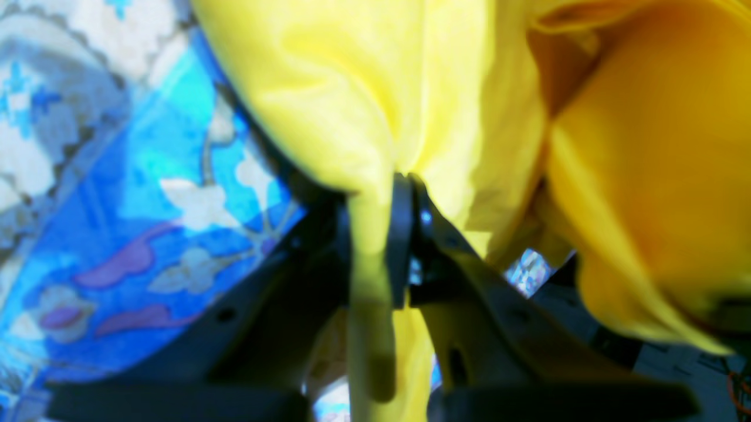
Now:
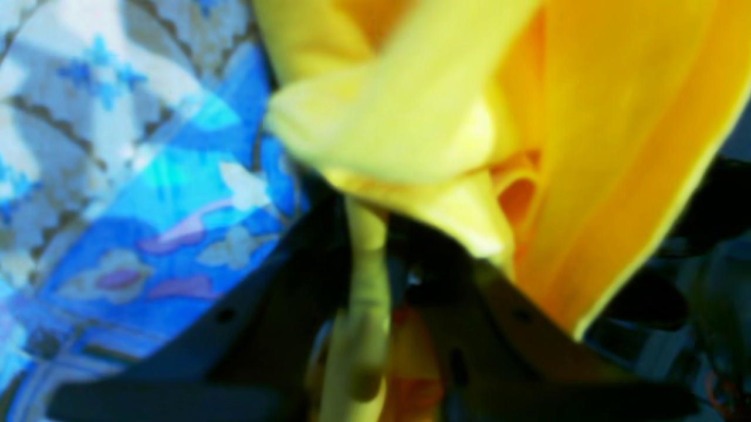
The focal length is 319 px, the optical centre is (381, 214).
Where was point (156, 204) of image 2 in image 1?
[91, 233]
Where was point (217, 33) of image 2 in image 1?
[137, 35]
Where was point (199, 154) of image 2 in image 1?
[135, 173]
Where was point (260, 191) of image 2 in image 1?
[217, 207]
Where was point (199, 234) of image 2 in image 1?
[147, 260]
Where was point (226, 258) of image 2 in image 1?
[185, 283]
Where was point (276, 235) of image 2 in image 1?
[245, 253]
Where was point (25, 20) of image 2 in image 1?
out of view
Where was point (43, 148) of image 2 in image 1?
out of view
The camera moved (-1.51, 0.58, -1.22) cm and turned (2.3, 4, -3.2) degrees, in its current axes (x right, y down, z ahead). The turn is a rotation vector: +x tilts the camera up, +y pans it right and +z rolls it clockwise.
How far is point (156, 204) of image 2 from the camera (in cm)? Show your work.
Same point in image 1: (91, 233)
Lens distortion: small
Corrected for the turn = (91, 233) rotated by (-2.3, -4, 3.2) degrees = (46, 230)
Shift in x = 46 - 156 = -110 px
Pixels from centre = 46 - 381 = -335 px
Depth = (focal length * move right - pixels from centre * move ahead) / shift = (319 * (-1.51) - (-335) * (-1.22)) / (-110) = (-481.69 - 408.7) / (-110) = -890.39 / (-110) = 8.1 cm
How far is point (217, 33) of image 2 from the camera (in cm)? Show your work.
Same point in image 1: (137, 35)
Lens distortion: small
Corrected for the turn = (137, 35) rotated by (-2.3, -4, 3.2) degrees = (117, 28)
Shift in x = 117 - 217 = -100 px
Pixels from centre = 117 - 381 = -264 px
Depth = (focal length * move right - pixels from centre * move ahead) / shift = (319 * (-1.51) - (-264) * (-1.22)) / (-100) = (-481.69 - 322.08) / (-100) = -803.77 / (-100) = 8.0 cm
